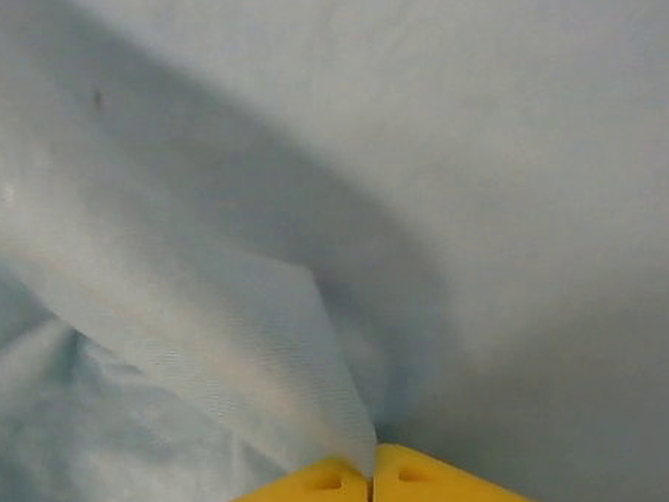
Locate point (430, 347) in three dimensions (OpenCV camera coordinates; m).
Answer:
(0.018, 0.018, 0.108)

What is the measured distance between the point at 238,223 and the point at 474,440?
0.064 meters

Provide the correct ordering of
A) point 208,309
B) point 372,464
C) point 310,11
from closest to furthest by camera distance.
point 372,464, point 208,309, point 310,11

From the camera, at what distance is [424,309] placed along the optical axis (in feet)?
0.355

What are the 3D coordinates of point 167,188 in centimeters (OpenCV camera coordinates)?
(-3.7, -1.4, 12.9)

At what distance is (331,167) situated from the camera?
0.117m

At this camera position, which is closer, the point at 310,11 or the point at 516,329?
the point at 516,329

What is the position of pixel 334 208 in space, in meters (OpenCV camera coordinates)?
(0.000, -0.008, 0.116)

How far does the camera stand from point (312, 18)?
127mm

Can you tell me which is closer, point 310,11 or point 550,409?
point 550,409

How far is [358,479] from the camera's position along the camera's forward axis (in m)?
0.079

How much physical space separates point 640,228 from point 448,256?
34 mm

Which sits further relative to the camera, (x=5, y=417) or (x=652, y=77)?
(x=5, y=417)

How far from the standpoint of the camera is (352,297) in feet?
0.373

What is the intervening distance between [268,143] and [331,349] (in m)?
0.047

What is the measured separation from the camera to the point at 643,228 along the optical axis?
9.7cm

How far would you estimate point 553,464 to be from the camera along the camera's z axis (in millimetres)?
99

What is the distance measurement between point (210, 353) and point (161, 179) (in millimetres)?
47

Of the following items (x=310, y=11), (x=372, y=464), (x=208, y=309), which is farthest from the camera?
(x=310, y=11)

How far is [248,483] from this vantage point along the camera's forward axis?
111 mm

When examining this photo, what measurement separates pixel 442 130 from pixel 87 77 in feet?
0.296

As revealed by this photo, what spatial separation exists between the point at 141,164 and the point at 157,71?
24 mm

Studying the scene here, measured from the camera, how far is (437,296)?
0.108 m
